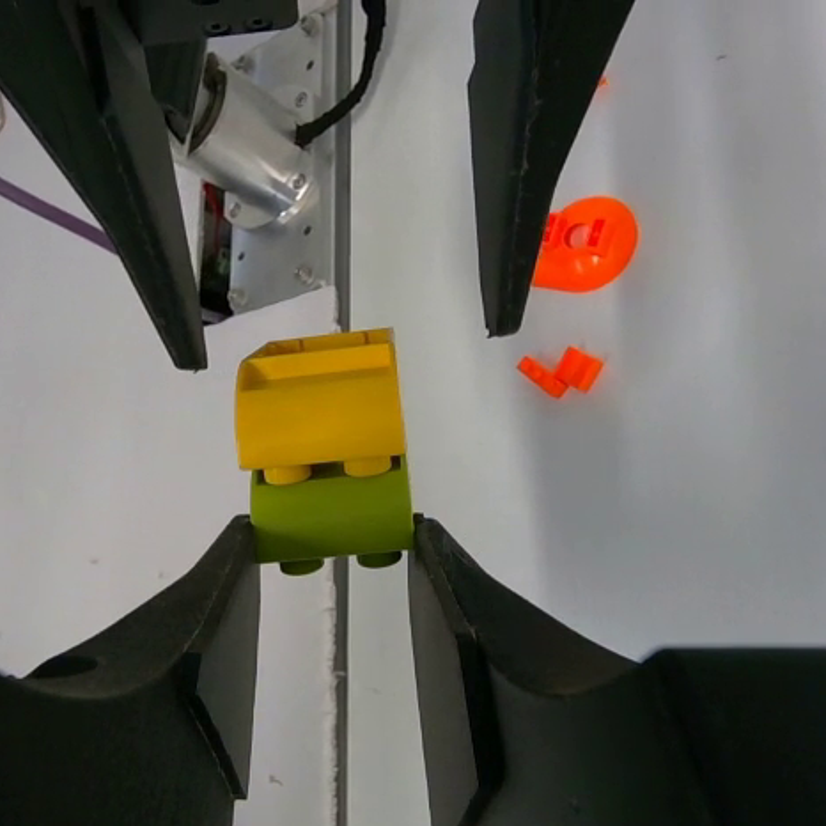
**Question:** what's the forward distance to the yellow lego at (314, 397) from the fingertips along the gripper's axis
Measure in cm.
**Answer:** 1.0

